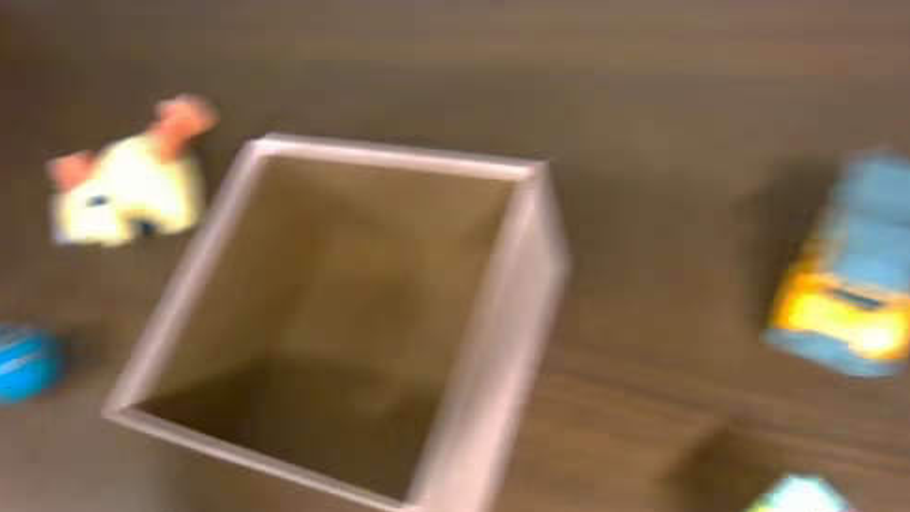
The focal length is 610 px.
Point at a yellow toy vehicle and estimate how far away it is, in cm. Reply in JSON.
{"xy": [853, 309], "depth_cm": 30.2}
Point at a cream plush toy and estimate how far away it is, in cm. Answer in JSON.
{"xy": [129, 189], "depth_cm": 47.2}
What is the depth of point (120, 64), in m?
0.637
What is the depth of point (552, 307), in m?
0.399
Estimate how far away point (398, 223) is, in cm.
42.3
